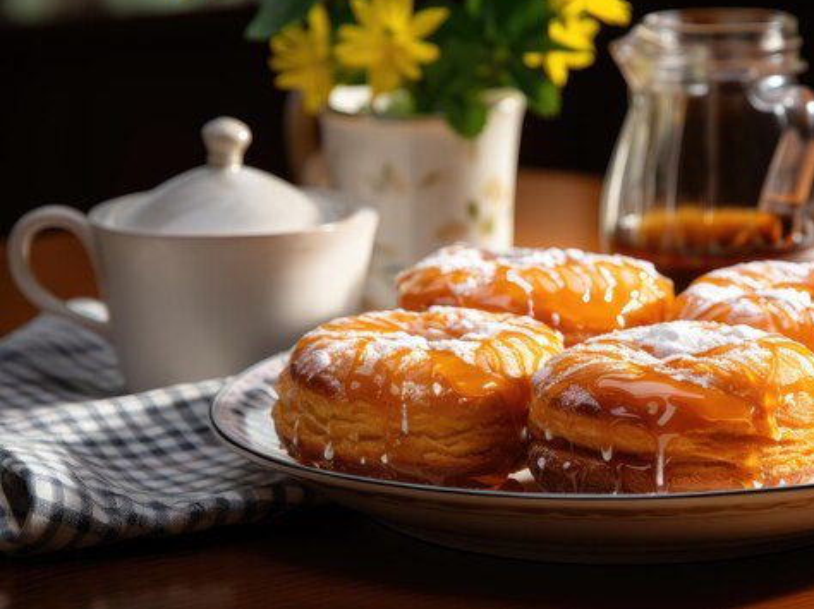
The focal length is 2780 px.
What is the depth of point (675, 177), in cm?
119.0
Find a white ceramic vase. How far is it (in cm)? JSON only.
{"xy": [426, 182], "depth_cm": 121.5}
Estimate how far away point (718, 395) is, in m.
0.870
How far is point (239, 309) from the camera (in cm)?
107.0
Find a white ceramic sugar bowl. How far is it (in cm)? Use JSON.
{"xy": [208, 265], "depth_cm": 105.9}
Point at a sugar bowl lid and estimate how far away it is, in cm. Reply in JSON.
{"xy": [224, 194], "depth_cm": 107.8}
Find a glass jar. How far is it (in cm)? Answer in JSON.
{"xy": [715, 143], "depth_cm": 118.7}
